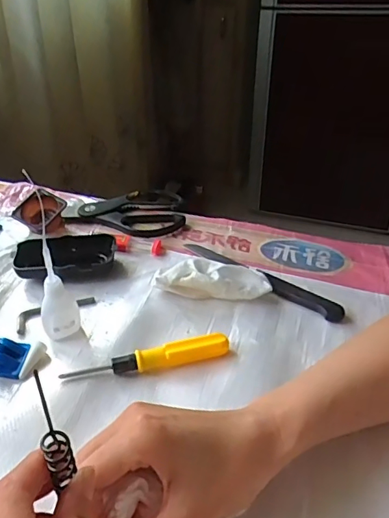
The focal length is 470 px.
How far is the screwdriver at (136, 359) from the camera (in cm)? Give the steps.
Opposite edges: (58, 378), (229, 341)
Physical size across the line of sight ≈ 14.8 cm
Size in pixels = √((229 − 58)² + (378 − 341)²) = 175 px
Depth = focal length × physical size ÷ size in pixels = 470 × 14.8 ÷ 175 = 39.7 cm
